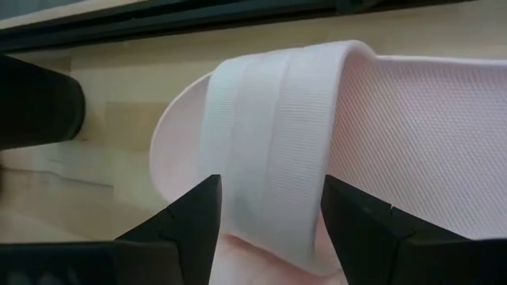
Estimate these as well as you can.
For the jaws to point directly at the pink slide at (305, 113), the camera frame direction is up.
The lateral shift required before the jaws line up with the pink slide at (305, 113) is 1 cm to the right.
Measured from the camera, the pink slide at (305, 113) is 11 cm away.
